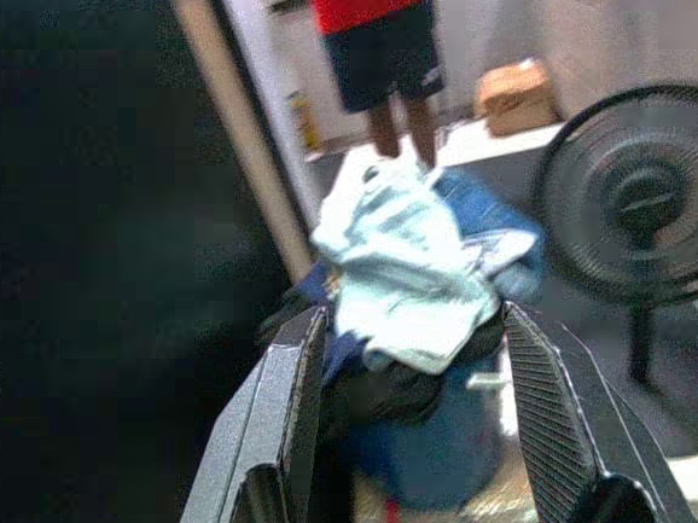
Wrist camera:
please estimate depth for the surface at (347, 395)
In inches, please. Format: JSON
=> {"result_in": 19.1}
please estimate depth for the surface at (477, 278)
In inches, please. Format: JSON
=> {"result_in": 20.1}
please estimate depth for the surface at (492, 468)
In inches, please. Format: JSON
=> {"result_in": 27.8}
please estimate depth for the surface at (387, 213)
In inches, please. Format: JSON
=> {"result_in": 22.7}
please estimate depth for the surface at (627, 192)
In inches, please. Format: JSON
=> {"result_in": 28.8}
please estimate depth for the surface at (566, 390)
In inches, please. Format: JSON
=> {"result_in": 3.1}
